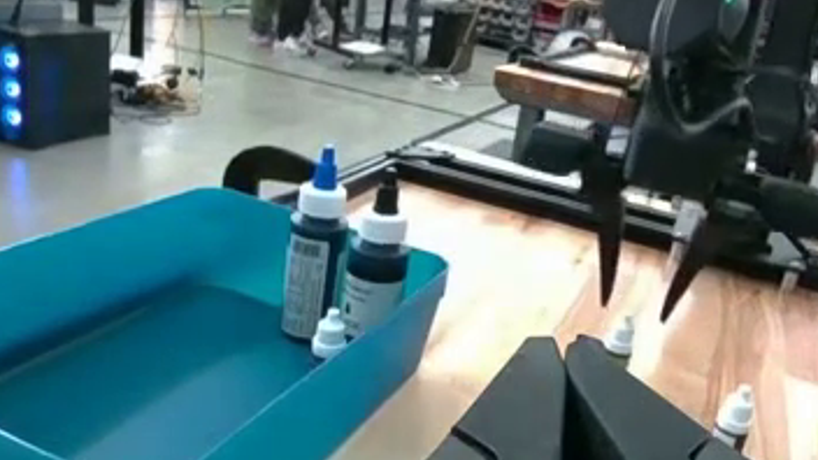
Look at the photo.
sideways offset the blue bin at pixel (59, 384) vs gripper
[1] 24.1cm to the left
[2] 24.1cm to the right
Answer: [1] 24.1cm to the left
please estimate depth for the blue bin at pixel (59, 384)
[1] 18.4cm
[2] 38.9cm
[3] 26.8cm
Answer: [2] 38.9cm
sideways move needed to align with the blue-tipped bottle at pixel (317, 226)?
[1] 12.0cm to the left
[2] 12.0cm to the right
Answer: [1] 12.0cm to the left
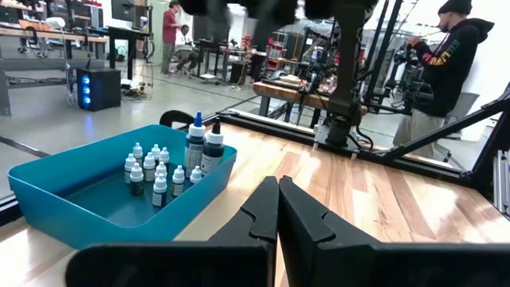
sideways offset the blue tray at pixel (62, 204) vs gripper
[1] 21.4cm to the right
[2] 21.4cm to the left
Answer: [2] 21.4cm to the left
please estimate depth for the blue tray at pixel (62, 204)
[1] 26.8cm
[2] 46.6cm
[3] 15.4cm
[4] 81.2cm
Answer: [1] 26.8cm
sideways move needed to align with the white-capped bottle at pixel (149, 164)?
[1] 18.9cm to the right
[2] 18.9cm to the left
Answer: [2] 18.9cm to the left
